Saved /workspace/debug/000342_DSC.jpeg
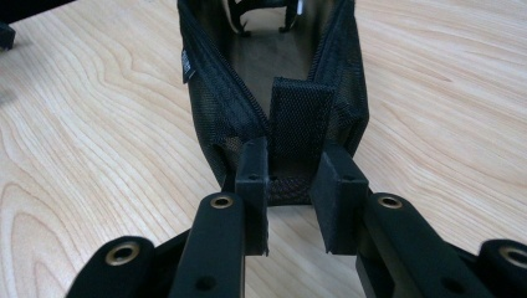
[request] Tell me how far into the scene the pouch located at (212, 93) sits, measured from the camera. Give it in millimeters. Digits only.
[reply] 96
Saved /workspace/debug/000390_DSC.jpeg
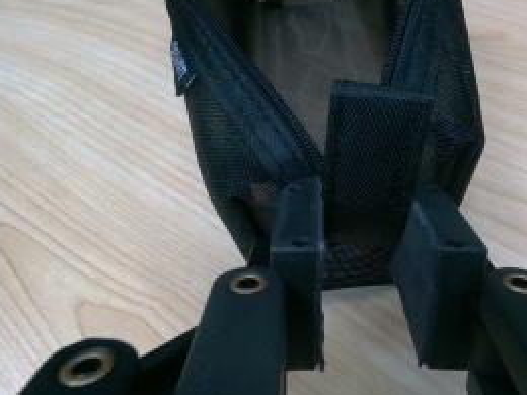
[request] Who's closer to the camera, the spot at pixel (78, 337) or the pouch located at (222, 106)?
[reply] pouch located at (222, 106)
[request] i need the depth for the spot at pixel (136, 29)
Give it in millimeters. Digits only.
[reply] 271
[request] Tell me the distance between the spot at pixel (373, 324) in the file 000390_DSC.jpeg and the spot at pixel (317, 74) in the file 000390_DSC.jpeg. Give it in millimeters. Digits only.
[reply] 128
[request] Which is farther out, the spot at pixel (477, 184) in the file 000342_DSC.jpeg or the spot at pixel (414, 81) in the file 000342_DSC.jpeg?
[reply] spot at pixel (414, 81) in the file 000342_DSC.jpeg
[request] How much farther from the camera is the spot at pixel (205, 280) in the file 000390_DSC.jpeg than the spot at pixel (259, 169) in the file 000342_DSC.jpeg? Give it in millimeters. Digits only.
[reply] 80
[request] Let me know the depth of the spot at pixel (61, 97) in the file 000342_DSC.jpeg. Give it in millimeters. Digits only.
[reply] 227
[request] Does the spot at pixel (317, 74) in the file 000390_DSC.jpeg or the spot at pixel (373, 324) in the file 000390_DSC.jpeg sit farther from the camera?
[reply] spot at pixel (317, 74) in the file 000390_DSC.jpeg
